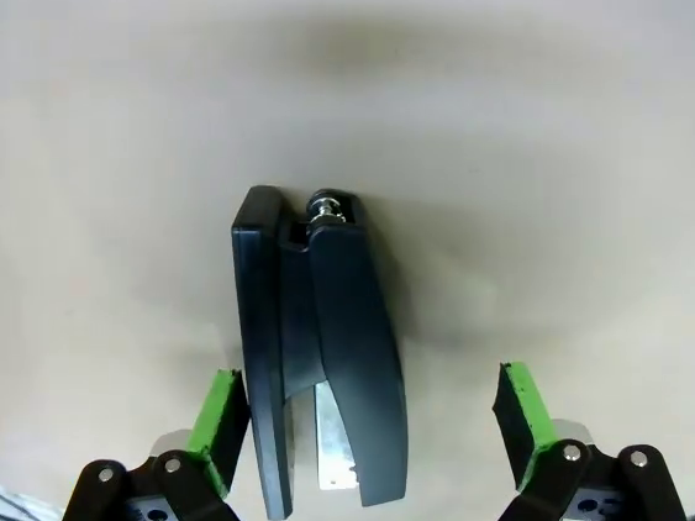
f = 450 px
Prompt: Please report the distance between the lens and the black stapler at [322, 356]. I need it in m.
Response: 0.118 m.

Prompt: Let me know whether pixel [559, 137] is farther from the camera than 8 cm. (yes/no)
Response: Yes.

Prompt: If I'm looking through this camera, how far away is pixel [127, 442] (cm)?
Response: 17.4 cm.

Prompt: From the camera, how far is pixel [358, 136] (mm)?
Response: 121 mm.

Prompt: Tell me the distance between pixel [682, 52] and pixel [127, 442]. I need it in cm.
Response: 26.5 cm.

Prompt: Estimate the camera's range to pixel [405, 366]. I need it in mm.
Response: 155 mm.

